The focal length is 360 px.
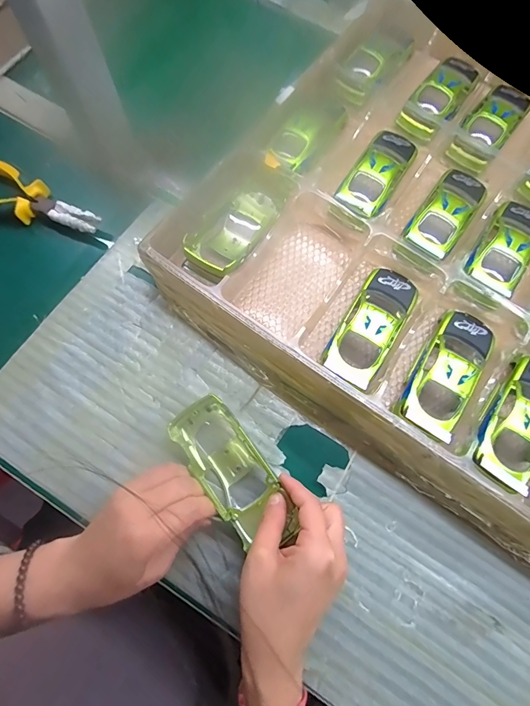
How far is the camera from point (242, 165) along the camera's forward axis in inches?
14.46

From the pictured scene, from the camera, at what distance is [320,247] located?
1.242 ft

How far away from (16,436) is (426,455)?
353 millimetres

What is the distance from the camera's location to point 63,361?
345 mm

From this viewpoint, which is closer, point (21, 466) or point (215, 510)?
point (215, 510)

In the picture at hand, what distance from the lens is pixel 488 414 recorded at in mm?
321

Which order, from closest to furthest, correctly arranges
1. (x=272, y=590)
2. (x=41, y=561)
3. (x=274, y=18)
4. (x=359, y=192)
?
1. (x=272, y=590)
2. (x=41, y=561)
3. (x=359, y=192)
4. (x=274, y=18)

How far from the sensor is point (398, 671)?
11.15 inches

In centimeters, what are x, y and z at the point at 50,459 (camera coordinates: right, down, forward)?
(-19.0, 9.4, 32.3)

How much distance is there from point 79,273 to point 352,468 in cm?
32.6

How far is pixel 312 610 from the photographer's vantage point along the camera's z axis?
0.242 metres

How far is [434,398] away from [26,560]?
1.179ft

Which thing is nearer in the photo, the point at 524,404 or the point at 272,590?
the point at 272,590

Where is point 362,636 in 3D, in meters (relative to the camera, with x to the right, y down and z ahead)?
(0.077, 0.225, 0.288)

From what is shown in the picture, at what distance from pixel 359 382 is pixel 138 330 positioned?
0.213 m

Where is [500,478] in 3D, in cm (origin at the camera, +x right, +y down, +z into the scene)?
(19.2, 10.2, 29.6)

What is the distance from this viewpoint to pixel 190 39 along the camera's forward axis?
0.622 m

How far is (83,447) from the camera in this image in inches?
12.73

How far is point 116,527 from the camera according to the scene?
246 mm

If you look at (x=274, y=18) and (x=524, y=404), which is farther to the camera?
(x=274, y=18)

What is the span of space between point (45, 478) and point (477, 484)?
0.358 m

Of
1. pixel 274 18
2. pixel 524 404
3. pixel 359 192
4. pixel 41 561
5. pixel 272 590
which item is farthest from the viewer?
pixel 274 18

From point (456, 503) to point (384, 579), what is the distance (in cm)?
8.9
